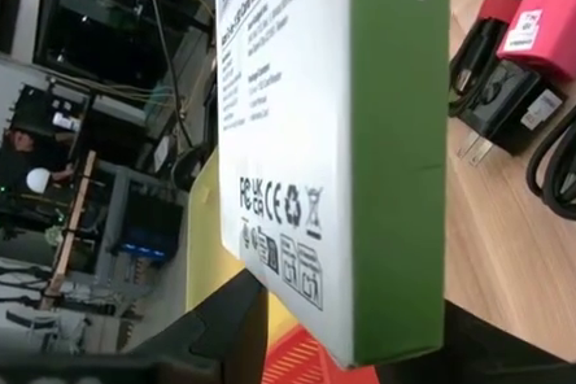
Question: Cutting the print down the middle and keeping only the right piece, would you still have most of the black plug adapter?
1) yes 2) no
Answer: 1

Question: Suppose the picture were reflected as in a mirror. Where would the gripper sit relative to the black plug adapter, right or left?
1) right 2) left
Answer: 1

